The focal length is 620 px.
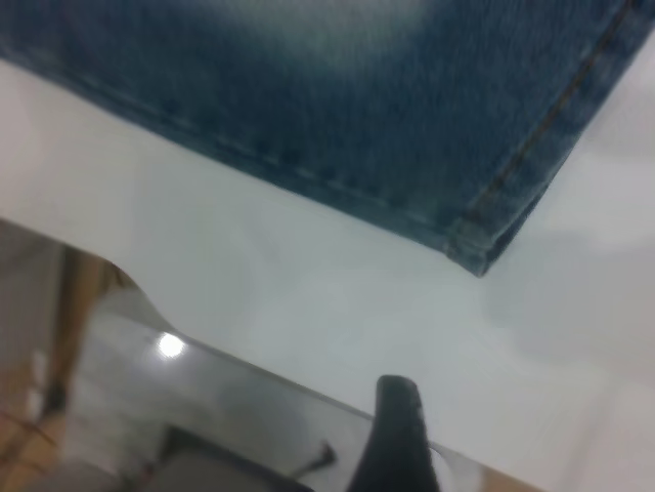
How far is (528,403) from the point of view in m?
0.30

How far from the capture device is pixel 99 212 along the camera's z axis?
354 mm

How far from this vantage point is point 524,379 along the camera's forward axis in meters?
0.29

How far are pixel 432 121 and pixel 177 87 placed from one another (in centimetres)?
13.4

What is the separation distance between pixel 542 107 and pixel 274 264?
0.484 ft

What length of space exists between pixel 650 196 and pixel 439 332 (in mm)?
109

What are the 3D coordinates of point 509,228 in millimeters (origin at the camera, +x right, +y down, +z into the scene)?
(83, -10, 279)

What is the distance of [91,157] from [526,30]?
0.23 meters

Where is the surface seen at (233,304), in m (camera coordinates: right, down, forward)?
(-0.047, 0.029, 0.334)

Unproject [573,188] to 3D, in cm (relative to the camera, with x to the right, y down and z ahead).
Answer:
(10.9, -2.8, 27.3)

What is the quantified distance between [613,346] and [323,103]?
173mm

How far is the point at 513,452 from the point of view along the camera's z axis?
0.30m

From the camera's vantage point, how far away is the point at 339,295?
0.31 metres

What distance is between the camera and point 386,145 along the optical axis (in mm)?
293

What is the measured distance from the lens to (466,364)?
300mm

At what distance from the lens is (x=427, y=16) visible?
27.9 cm

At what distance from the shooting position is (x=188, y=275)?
1.117ft

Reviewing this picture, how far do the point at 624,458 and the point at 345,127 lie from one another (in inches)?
7.82
